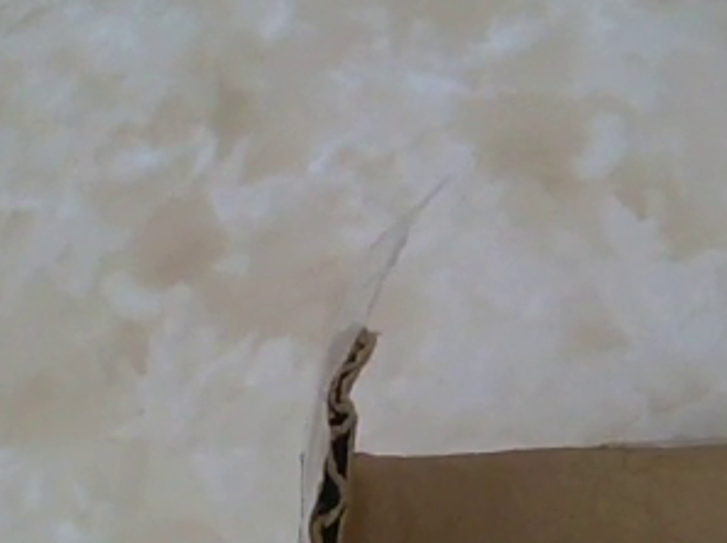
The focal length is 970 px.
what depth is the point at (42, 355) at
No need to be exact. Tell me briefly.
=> Approximately 35 cm.
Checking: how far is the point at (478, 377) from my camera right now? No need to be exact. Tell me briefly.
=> About 31 cm.
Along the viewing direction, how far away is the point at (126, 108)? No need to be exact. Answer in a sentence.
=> It's about 38 cm away.
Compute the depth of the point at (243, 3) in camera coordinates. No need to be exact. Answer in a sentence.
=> The depth is 39 cm.
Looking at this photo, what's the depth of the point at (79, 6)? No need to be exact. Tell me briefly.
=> Close to 40 cm.
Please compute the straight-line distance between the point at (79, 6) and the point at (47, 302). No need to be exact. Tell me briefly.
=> Approximately 13 cm.
